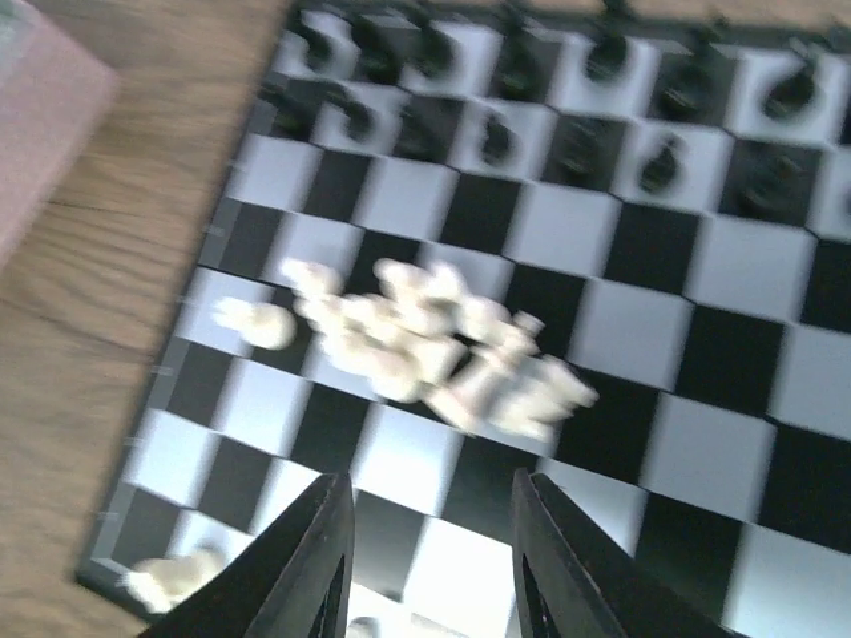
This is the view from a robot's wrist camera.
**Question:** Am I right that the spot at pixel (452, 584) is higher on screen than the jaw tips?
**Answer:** No.

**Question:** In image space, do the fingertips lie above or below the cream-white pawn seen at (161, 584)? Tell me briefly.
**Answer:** In the 2D image, the fingertips are above the cream-white pawn seen at (161, 584).

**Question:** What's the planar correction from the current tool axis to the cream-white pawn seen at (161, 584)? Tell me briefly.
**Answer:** Move 90 mm left and 83 mm down.

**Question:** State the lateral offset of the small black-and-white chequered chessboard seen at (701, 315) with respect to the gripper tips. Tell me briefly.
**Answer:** From here, 91 mm right.

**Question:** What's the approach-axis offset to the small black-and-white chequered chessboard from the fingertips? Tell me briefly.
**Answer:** Looks like 87 mm.

